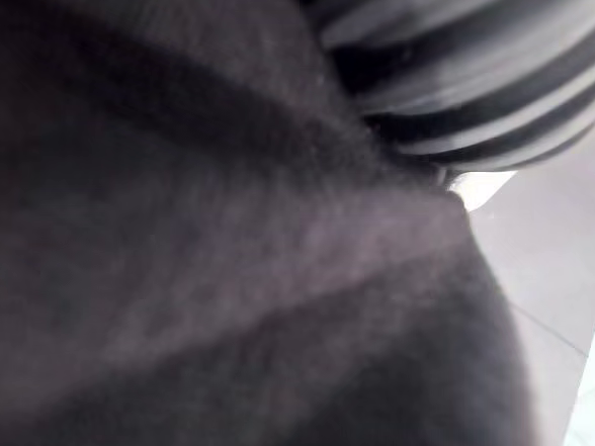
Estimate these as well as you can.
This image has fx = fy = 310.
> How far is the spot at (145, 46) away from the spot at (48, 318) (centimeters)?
4.1 cm.
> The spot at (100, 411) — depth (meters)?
0.035 m.
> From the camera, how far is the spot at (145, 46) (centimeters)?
4.9 cm.
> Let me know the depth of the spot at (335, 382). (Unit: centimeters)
6.2 cm.
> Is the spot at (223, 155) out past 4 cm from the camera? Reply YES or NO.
YES.
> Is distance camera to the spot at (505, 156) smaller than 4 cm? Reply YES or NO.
NO.
